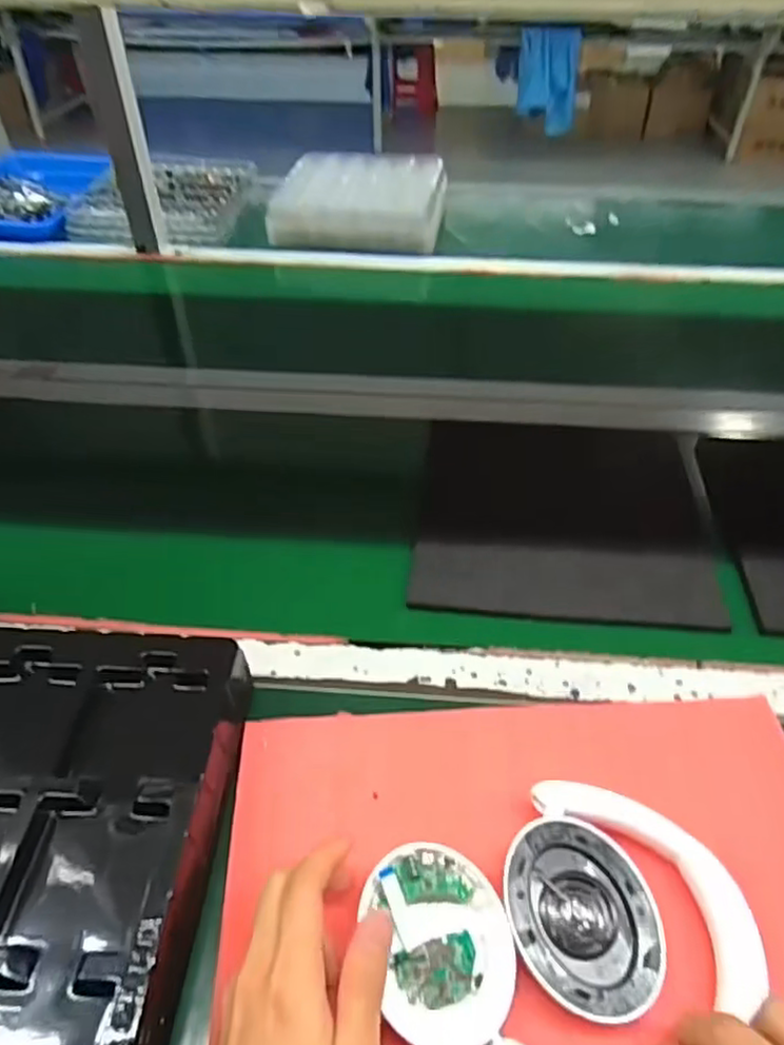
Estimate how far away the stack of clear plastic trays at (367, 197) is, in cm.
115.5
